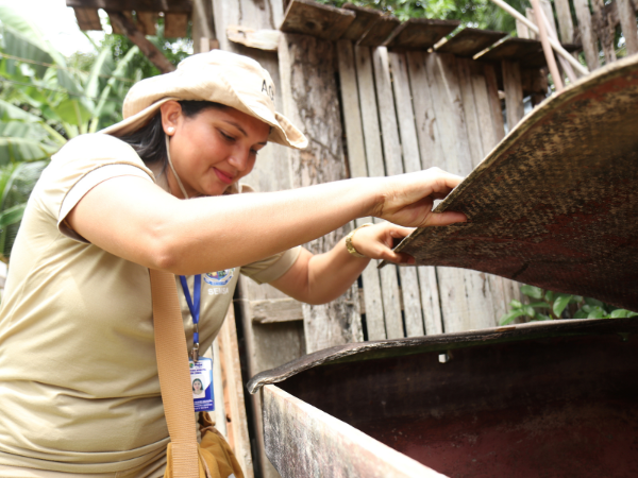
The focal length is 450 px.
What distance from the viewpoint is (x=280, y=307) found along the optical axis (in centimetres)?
272

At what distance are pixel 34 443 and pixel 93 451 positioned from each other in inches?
5.7

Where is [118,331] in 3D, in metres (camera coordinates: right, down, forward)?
(-0.57, 0.26, 1.28)

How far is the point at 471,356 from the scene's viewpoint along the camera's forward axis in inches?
64.6

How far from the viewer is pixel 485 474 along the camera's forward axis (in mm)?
1572

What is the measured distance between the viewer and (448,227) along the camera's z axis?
1.10 metres

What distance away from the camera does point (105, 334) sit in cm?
125

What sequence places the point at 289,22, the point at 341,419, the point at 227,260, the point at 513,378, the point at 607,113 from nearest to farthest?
the point at 607,113 < the point at 227,260 < the point at 341,419 < the point at 513,378 < the point at 289,22

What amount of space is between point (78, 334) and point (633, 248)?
1.48 m

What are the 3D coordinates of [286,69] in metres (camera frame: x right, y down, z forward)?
(-0.20, -1.02, 2.72)

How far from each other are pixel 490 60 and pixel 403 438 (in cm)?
287

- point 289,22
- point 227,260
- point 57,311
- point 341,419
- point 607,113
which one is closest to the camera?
point 607,113

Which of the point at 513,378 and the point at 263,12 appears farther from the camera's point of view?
the point at 263,12

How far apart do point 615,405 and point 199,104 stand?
1906 millimetres

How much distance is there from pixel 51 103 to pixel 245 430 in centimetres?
795

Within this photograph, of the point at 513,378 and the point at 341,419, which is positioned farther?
the point at 513,378

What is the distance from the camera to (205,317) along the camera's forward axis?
5.25ft

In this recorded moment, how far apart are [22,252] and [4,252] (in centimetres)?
801

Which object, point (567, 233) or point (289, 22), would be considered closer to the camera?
point (567, 233)

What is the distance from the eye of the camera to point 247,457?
8.93 feet

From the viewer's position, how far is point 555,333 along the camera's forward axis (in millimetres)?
1619

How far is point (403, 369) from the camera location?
1.55 metres

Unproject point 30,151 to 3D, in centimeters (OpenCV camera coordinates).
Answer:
(-463, -141, 725)
